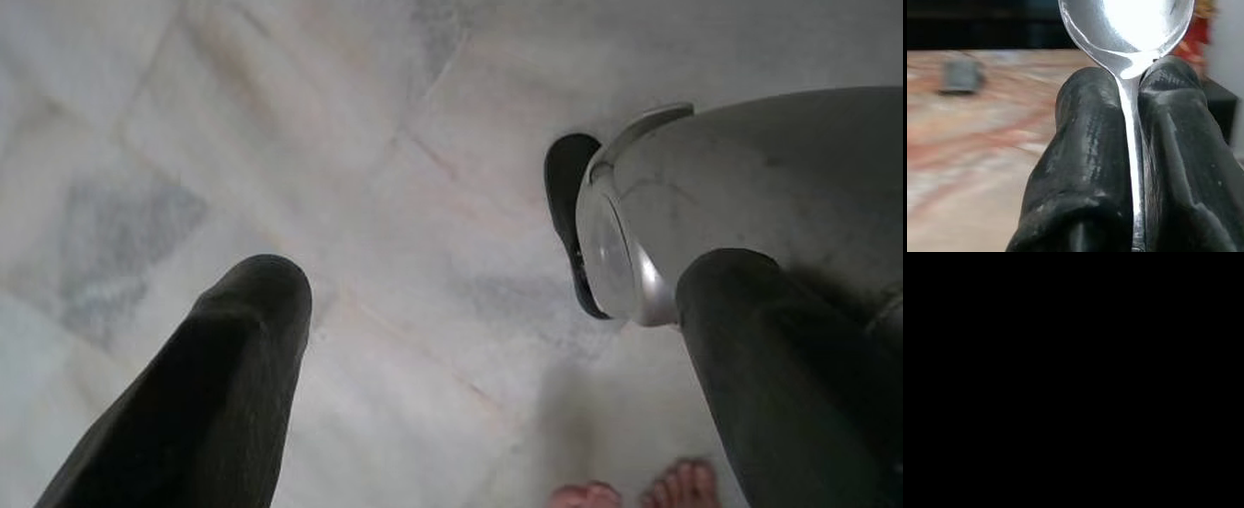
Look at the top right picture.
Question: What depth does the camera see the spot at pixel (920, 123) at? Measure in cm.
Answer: Roughly 54.5 cm

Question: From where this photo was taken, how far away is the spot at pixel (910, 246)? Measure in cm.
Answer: Roughly 32.0 cm

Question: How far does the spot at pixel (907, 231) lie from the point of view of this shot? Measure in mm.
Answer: Roughly 336 mm

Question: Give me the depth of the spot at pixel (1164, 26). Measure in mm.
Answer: Roughly 111 mm

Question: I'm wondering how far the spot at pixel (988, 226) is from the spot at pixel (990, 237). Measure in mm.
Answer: Roughly 16 mm

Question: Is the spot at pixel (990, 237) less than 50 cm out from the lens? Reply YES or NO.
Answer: YES

